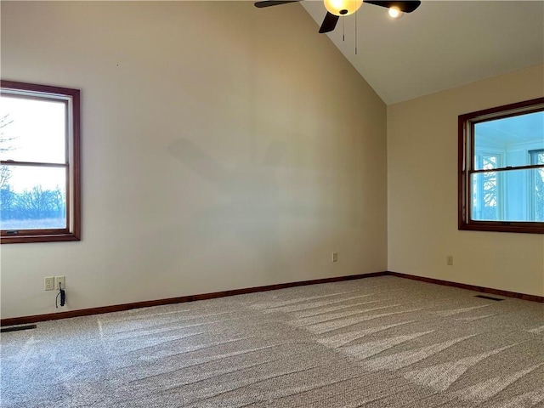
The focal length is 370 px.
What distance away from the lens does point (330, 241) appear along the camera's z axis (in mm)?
5008

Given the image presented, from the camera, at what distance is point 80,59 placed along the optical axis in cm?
339

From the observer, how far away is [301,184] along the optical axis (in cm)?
476

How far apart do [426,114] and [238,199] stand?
2912 mm

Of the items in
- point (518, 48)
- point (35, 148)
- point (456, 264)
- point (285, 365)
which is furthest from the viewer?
point (456, 264)

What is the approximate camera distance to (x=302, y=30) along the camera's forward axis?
4793 millimetres

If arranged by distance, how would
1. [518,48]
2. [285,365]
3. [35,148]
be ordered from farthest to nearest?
[518,48] > [35,148] > [285,365]

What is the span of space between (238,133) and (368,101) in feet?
7.48

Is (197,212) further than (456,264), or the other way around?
(456,264)

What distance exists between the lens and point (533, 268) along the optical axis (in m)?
4.01

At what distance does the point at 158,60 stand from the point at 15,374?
2952 millimetres

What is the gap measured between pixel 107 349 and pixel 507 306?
373 centimetres

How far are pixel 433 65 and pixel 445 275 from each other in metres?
2.70

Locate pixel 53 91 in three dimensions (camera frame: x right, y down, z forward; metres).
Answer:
(-1.94, -1.00, 3.26)

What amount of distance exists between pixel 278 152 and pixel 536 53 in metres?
2.94

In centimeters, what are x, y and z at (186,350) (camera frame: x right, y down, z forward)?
(-60, 102, 257)

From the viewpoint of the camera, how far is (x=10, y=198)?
3.20m

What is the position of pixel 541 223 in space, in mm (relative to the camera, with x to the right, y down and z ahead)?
(2900, 215, 3963)

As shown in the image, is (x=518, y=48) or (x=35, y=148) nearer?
(x=35, y=148)

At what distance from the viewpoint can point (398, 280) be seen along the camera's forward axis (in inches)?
200

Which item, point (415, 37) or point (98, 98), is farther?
point (415, 37)

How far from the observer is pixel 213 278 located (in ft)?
13.4

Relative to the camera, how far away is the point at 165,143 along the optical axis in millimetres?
3787
